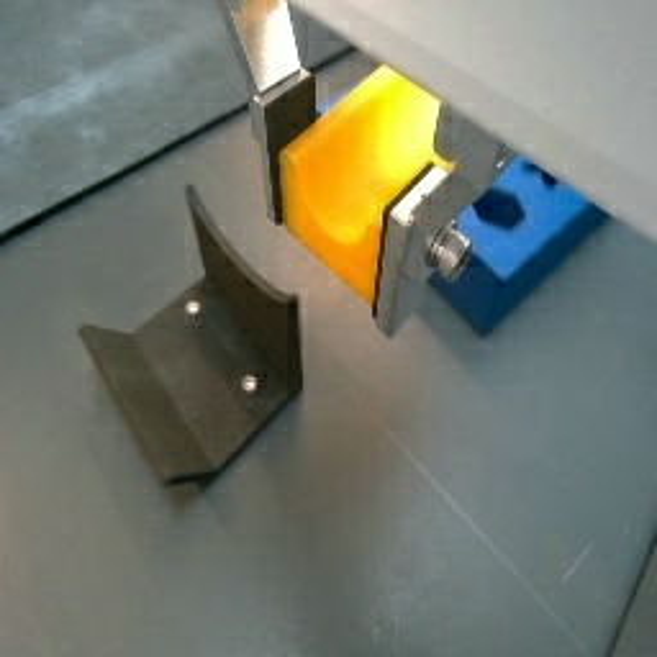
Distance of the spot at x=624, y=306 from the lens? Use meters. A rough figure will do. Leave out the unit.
0.33
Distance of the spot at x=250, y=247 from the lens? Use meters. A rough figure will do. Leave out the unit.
0.37
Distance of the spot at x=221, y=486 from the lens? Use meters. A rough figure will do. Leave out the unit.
0.26
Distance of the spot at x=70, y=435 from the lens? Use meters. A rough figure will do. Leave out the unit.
0.28
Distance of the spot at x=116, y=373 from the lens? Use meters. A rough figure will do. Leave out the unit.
0.26
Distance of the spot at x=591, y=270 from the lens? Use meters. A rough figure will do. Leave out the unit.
0.35
